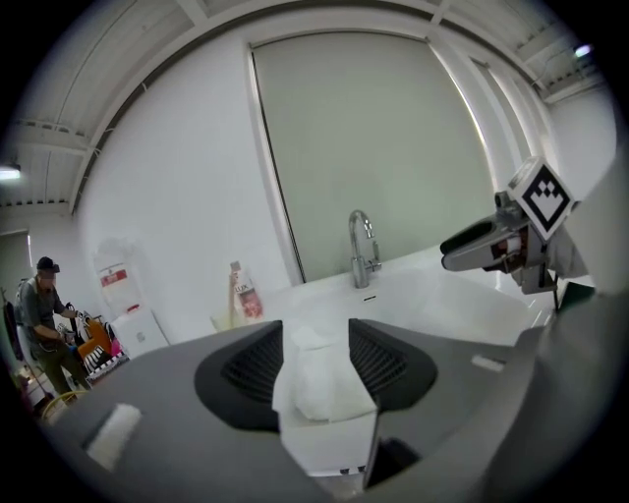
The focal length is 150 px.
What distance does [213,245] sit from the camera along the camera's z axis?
0.547 metres

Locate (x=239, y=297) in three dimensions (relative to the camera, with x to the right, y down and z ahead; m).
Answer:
(-0.257, 0.159, 0.440)

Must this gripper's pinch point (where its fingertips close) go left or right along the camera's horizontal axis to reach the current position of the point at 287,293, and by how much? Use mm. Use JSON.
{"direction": "left", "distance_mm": 122}

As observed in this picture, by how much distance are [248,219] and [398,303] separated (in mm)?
595

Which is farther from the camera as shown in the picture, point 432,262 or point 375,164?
point 375,164

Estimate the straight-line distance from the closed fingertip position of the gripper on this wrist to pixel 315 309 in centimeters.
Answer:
38.4

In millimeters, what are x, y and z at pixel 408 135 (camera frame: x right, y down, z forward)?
(492, -617, 605)

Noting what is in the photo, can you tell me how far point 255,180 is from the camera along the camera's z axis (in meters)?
0.506

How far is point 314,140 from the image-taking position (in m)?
0.621

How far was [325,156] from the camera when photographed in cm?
63.3

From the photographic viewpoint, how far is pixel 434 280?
437mm

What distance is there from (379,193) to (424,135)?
0.487m

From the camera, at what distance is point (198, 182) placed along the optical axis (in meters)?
0.511

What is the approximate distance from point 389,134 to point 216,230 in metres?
0.950

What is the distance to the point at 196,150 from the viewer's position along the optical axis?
0.490 m

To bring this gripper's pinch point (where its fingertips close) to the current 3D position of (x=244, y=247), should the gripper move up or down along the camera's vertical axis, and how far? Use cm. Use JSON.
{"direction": "up", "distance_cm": 6.0}

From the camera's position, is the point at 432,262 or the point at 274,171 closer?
the point at 432,262

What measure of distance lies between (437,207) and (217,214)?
107.5 cm

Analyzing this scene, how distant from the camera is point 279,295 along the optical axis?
0.541 metres

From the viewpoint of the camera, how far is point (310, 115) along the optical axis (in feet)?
1.967

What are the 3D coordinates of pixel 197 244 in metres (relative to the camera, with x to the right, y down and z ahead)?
(-0.534, -0.021, 0.549)

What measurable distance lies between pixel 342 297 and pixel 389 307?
0.158 meters

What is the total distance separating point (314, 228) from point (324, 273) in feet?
0.732

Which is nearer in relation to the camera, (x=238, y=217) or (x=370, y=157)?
(x=238, y=217)

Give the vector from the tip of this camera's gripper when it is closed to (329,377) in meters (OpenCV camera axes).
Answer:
(0.015, 0.186, 0.112)
